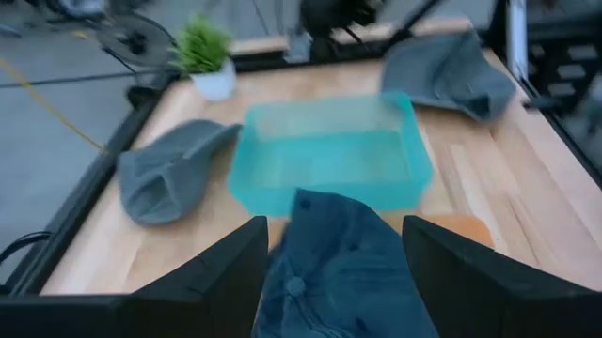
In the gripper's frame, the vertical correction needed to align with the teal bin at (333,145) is 75 millimetres down.
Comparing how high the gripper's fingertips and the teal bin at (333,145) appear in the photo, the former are lower.
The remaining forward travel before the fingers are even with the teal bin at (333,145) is 394 millimetres.
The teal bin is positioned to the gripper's right.
